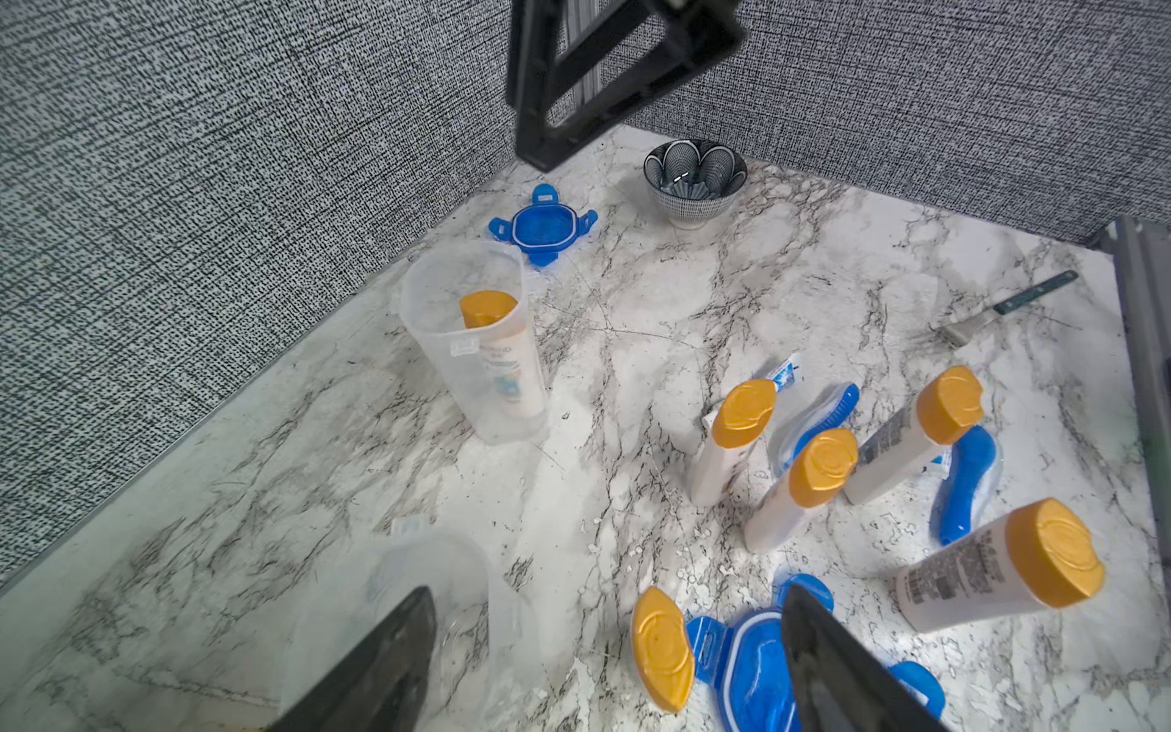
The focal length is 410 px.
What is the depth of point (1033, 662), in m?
0.250
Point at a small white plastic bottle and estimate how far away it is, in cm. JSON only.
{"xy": [1026, 565], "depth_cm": 18.2}
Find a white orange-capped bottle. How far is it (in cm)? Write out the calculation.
Location: (741, 420)
Opposite edges: (710, 431), (751, 451)
Apparent size = sqrt((751 - 710)**2 + (451 - 431)**2) = 46 px
True size ~ 2.6 cm
Depth = focal length * true size / apparent size = 410 * 2.6 / 46 = 23.2 cm
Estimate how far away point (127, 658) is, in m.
0.257
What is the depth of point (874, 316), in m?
0.401
